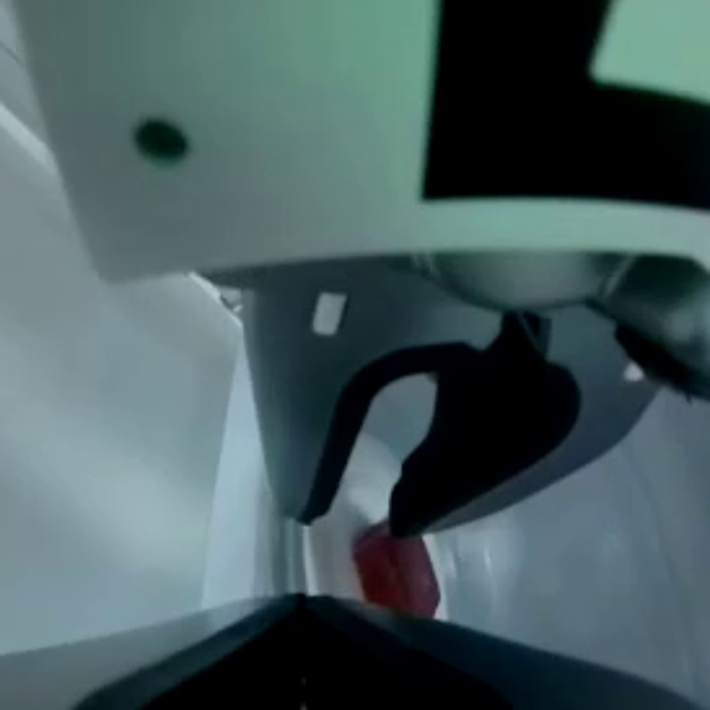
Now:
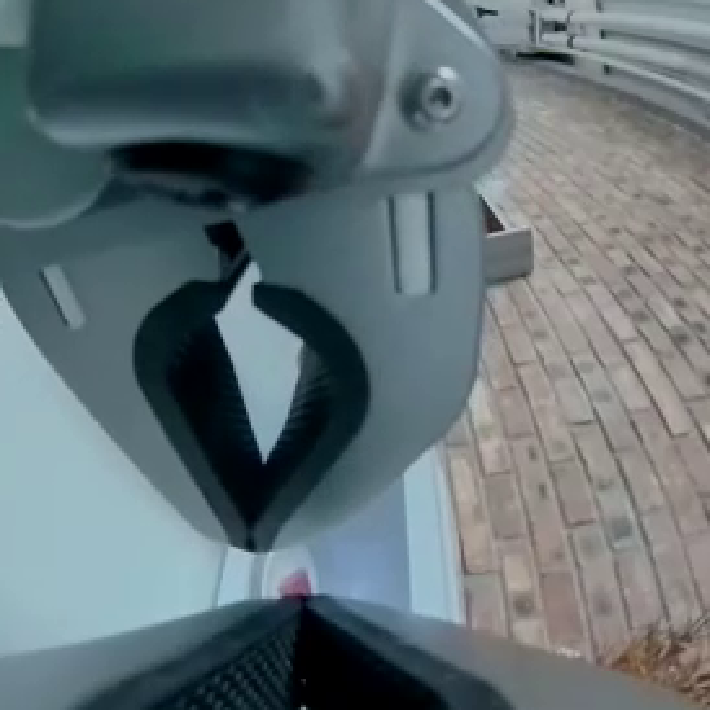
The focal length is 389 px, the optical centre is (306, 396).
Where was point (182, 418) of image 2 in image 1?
moved
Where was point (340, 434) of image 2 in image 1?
moved
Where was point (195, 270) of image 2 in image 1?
moved
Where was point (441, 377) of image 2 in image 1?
moved
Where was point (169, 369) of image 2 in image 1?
moved
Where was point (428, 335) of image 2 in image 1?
moved
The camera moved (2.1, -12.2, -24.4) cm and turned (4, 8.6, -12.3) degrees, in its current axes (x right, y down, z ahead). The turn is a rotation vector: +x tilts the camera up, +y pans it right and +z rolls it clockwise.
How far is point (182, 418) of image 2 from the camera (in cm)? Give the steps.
In image 1: it moved, so can't triangulate
Estimated depth ≈ 10.3 cm
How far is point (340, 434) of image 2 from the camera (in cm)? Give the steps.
In image 1: it moved, so can't triangulate
Estimated depth ≈ 10.1 cm
